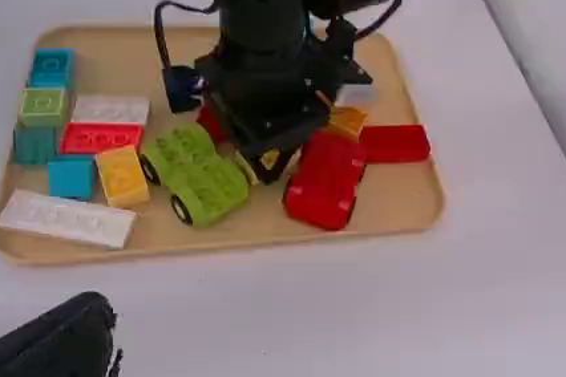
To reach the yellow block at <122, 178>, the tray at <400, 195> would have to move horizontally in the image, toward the left.
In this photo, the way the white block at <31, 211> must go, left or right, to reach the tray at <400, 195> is right.
